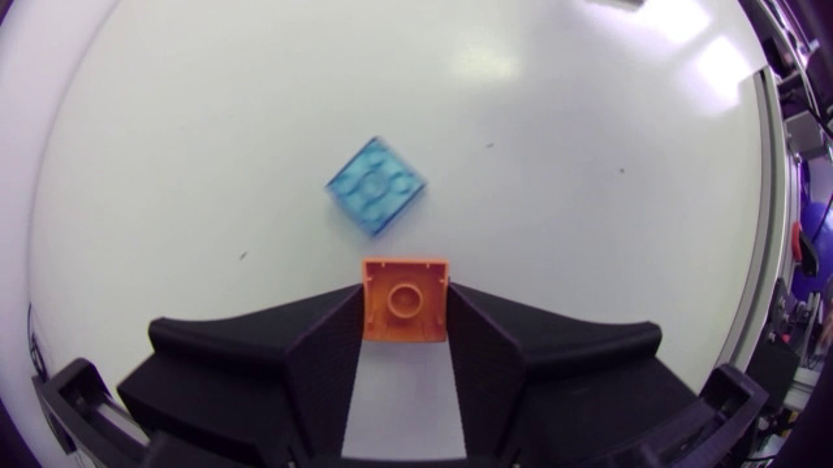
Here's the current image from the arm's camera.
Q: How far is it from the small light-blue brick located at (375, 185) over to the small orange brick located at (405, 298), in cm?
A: Straight line: 4.7 cm.
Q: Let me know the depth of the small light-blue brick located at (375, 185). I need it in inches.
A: Depth: 4.8 in.
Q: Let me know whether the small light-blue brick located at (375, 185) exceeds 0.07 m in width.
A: no
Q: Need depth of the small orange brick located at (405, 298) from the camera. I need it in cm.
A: 10.9 cm or so.
